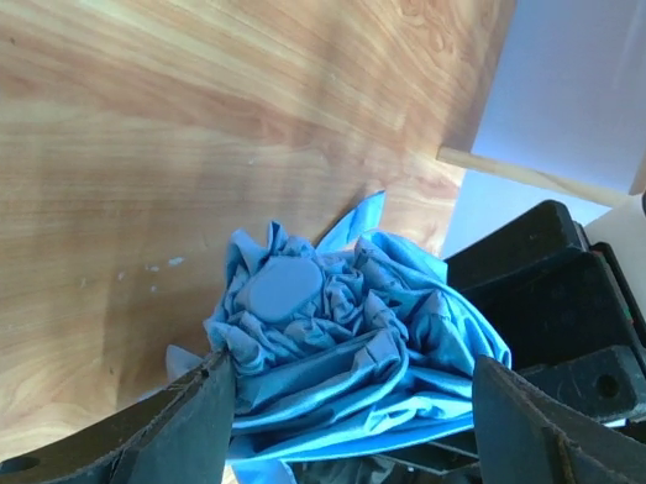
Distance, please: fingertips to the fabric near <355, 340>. 0.8 cm
